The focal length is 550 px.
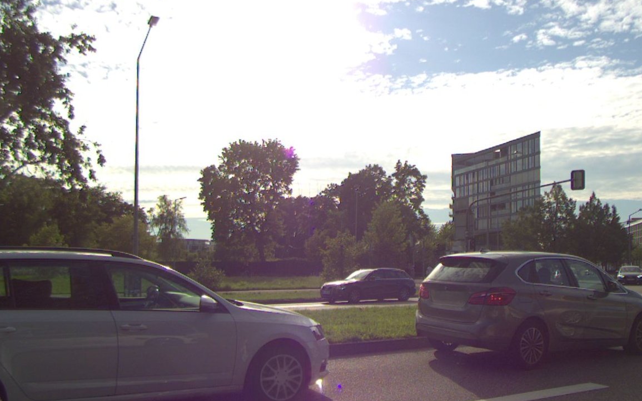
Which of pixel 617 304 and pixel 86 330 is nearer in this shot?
pixel 86 330

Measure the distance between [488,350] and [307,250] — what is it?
68976 millimetres

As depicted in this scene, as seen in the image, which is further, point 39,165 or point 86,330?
point 39,165

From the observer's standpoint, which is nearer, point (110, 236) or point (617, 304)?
point (617, 304)

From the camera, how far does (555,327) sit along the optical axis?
7494 mm

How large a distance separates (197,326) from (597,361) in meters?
5.80

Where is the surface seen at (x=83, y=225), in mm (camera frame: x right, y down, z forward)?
(-34544, 3571, 79265)

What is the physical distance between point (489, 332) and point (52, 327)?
5199 mm

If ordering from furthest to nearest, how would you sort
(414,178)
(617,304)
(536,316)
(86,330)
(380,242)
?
(414,178)
(380,242)
(617,304)
(536,316)
(86,330)

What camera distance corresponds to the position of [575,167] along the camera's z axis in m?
28.4

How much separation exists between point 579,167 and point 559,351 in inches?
893

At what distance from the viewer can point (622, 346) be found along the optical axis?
338 inches

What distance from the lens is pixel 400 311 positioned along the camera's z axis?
40.1ft

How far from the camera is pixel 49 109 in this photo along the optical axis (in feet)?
64.2

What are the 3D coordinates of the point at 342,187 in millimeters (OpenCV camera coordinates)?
(3170, -1740, 79607)

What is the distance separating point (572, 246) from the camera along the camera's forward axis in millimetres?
77812

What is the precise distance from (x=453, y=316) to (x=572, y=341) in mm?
1967

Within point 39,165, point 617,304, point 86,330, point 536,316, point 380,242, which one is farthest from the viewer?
point 380,242

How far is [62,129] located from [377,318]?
1406 cm

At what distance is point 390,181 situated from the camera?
7547 cm

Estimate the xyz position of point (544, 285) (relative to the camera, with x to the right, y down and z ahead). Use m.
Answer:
(3.05, 1.11, 7.41)

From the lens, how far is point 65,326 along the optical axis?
4219mm

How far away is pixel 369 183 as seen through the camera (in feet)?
253
